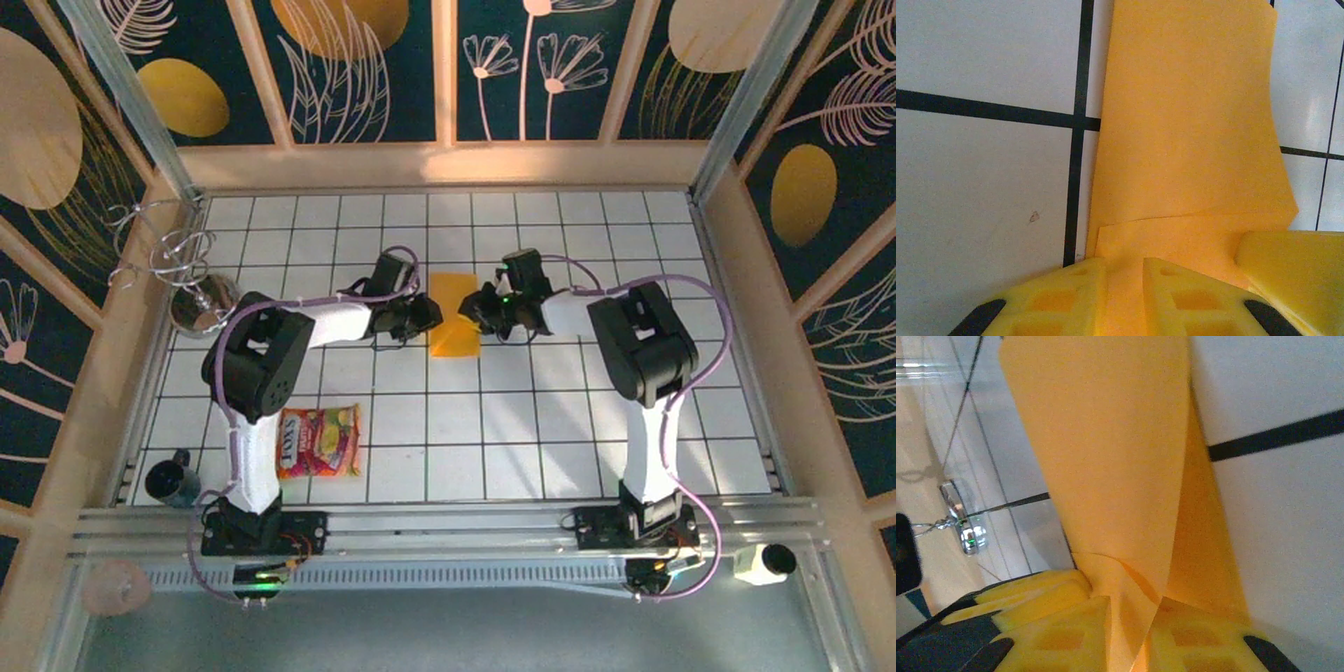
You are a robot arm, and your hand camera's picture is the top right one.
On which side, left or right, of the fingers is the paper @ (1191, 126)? Right, that's it.
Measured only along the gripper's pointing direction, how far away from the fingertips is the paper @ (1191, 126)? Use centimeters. 3.9 centimeters in the pointing direction.
